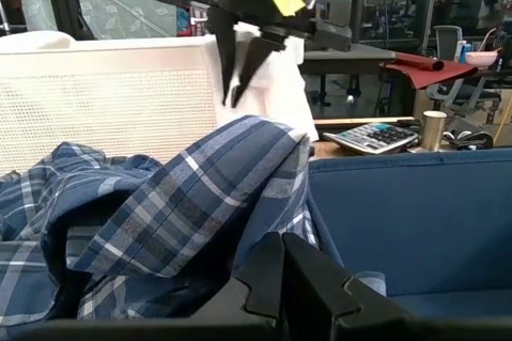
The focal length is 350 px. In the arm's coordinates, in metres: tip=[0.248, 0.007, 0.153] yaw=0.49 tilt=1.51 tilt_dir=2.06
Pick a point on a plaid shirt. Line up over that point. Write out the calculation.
Plaid shirt: pixel (140, 210)
Spot straight below the gripper: (281, 247)
Gap right in the picture ≈ -0.043 m
Gap up in the picture ≈ 0.002 m
Picture right, in the arm's axes = (cos(yaw), sin(yaw)) = (cos(0.49), sin(0.49)) = (0.882, 0.471)
Picture up, in the arm's axes = (-sin(yaw), cos(yaw)) = (-0.471, 0.882)
Move = gap right × picture right + gap up × picture up = -0.043 × (0.882, 0.471) + 0.002 × (-0.471, 0.882) = (-0.039, -0.018) m
Target = tip + move = (0.248, 0.007) + (-0.039, -0.018) = (0.209, -0.011) m
Length of the move = √((-0.039)² + (-0.018)²) = 0.043 m
Lined up already (within 0.02 m)? 0.043 ≥ 0.02, so no
